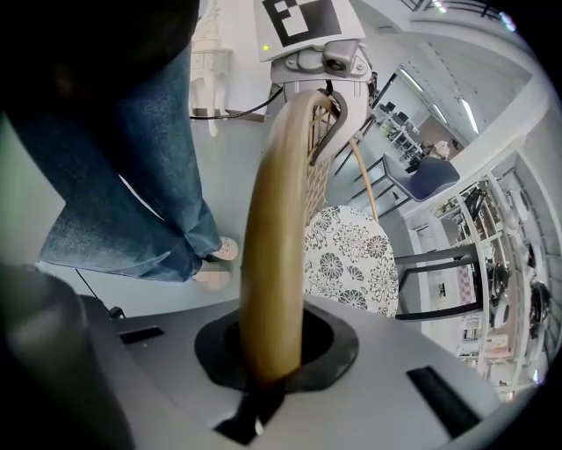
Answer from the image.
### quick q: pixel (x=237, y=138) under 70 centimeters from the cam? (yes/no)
No.

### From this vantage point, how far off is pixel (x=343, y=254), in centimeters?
About 36.8 centimeters.

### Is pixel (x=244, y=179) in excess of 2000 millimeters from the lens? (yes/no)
No.

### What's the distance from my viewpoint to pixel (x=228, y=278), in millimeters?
About 709 millimeters.

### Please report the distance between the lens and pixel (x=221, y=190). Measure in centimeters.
About 92.8 centimeters.

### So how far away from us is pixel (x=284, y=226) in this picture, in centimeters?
About 6.0 centimeters.

